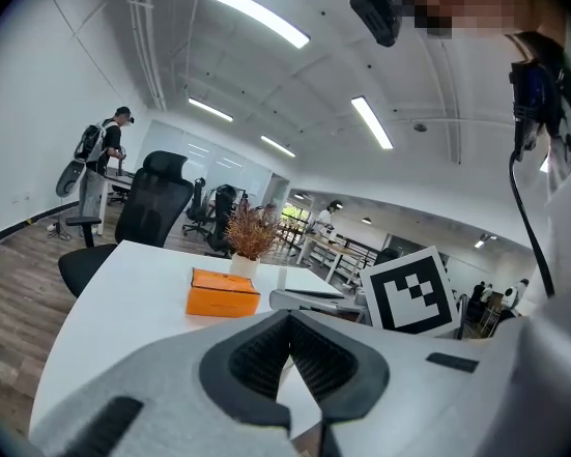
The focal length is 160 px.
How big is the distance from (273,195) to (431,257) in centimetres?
604.8

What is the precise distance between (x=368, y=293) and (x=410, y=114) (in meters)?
3.674

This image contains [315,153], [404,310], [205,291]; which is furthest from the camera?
[315,153]

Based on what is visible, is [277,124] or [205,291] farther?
[277,124]

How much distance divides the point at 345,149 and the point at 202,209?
436.7cm

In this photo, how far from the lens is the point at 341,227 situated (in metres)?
6.228

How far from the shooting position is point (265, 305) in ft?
1.384

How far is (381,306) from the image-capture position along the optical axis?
0.100 metres

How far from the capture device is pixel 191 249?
2.309 m

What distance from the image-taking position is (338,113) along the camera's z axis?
3.122m

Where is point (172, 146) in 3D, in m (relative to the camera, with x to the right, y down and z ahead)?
(-3.275, -2.404, 3.709)

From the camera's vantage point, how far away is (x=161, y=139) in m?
3.462

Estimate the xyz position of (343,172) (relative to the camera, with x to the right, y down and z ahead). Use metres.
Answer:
(1.720, -1.677, 4.374)

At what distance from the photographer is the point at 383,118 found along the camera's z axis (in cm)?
248.8

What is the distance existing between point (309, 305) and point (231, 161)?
5.469m

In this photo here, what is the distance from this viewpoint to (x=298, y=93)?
2.939 meters

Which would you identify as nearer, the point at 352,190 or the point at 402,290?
the point at 402,290

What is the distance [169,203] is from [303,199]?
17.062ft

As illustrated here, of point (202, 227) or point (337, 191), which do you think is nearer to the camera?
point (202, 227)

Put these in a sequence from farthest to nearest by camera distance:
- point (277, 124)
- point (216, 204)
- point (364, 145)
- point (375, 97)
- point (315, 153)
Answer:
point (315, 153), point (277, 124), point (364, 145), point (375, 97), point (216, 204)

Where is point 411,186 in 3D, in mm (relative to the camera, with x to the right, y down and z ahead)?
(2840, -981, 2907)

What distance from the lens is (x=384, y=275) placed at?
0.106m

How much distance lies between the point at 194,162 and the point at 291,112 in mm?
3171
